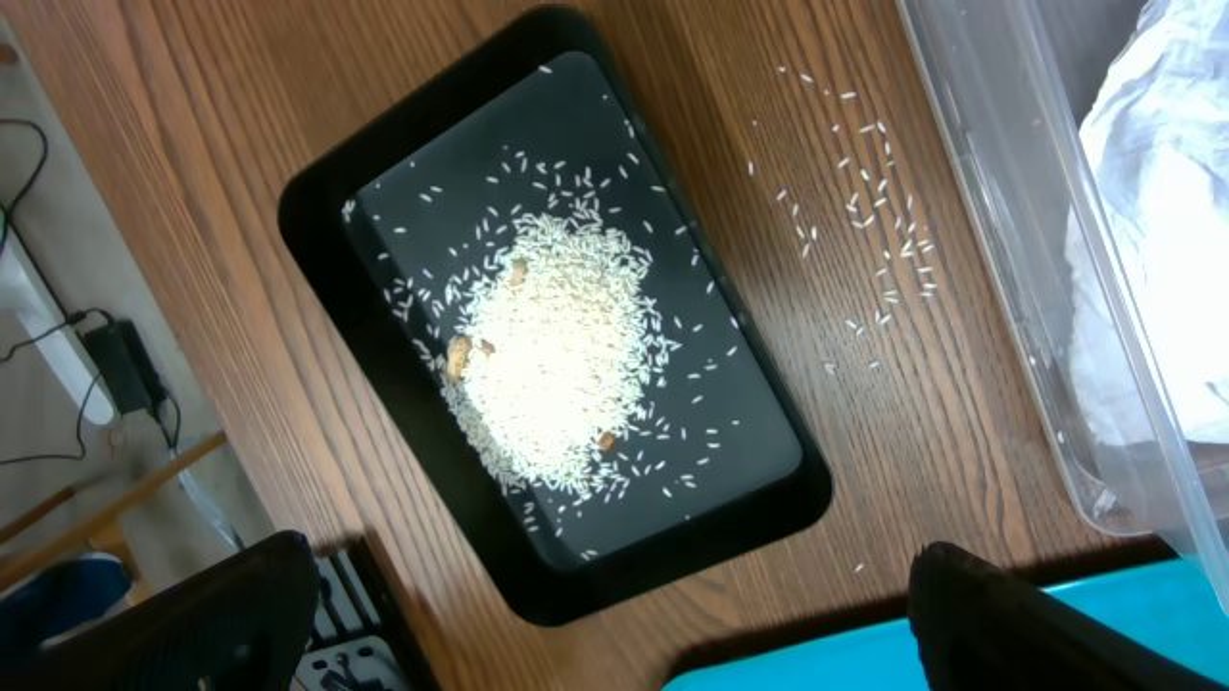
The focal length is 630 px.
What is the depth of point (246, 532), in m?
1.386
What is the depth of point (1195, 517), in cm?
21.2
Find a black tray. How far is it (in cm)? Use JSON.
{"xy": [530, 102], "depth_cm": 31.5}
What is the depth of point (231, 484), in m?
1.363
